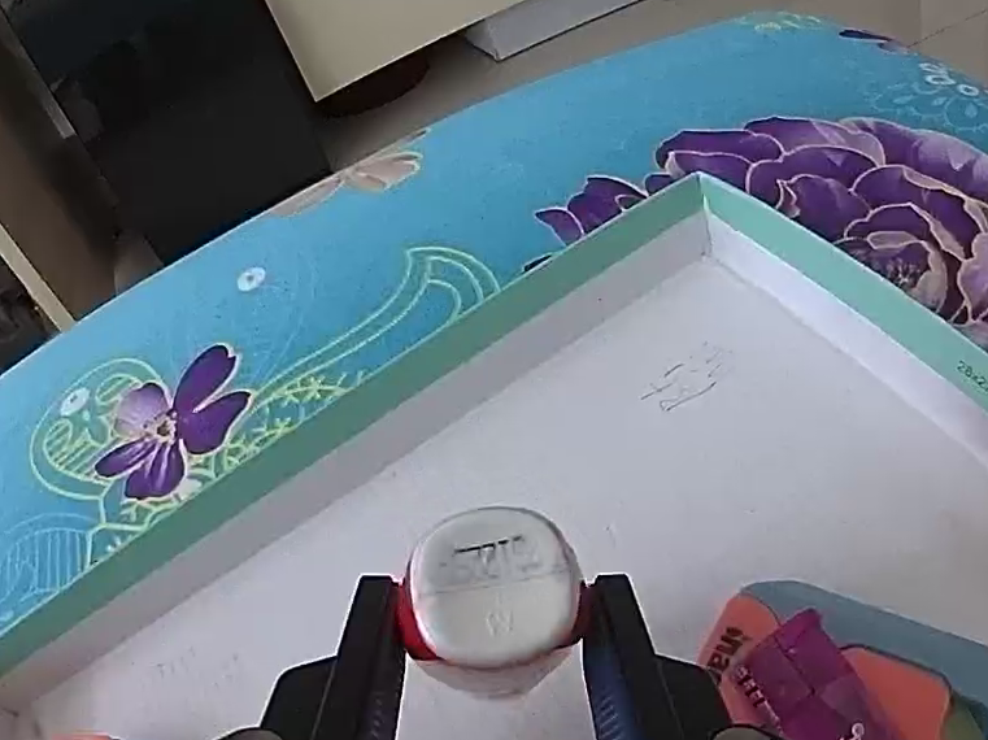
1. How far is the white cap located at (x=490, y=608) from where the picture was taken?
approximately 9.7 cm
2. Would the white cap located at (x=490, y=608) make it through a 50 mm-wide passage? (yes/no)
yes
